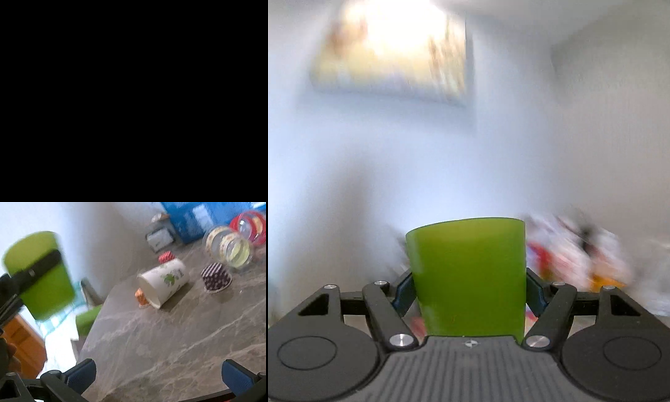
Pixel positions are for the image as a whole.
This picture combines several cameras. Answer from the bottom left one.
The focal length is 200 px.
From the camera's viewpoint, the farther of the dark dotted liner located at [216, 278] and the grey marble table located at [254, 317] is the dark dotted liner.
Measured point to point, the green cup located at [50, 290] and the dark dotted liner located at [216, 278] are 23.3 centimeters apart.
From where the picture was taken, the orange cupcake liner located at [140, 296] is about 40.2 centimeters away.
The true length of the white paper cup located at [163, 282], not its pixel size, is 9.1 centimeters.
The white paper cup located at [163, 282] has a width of 6.0 centimeters.
